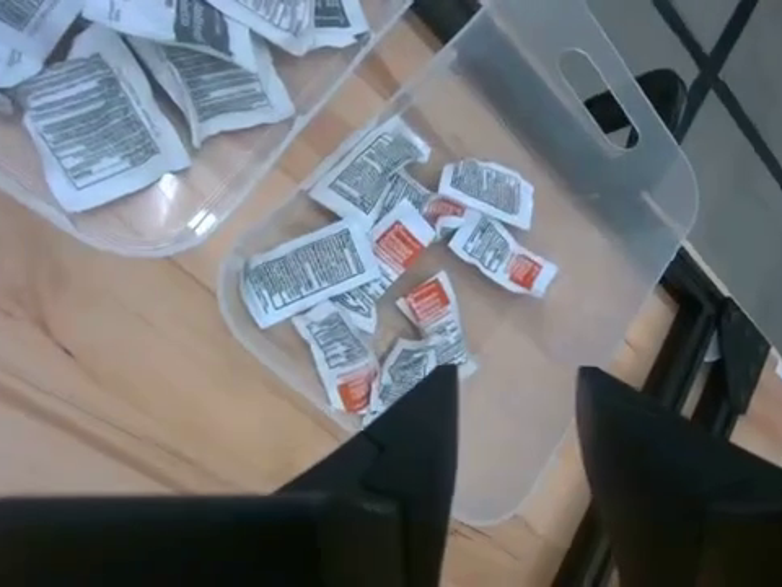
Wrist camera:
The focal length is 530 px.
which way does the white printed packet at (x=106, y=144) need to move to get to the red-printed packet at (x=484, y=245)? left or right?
right
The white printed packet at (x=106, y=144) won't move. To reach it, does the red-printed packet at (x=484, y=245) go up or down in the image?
up
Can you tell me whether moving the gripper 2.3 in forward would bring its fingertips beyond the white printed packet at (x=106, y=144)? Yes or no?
no
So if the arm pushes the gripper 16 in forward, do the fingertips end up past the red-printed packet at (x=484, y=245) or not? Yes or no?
yes
